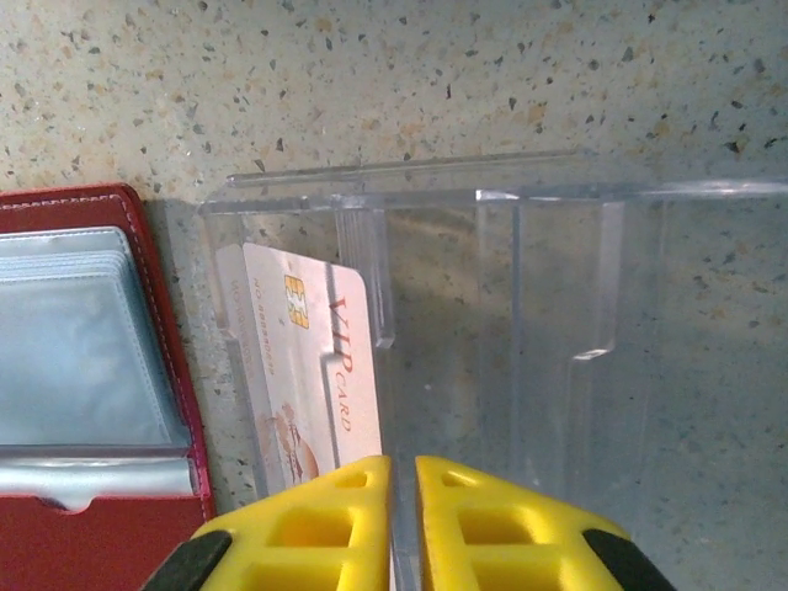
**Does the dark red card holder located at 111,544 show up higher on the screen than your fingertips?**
no

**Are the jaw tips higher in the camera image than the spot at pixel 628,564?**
yes

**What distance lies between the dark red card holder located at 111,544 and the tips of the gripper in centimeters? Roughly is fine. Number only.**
13

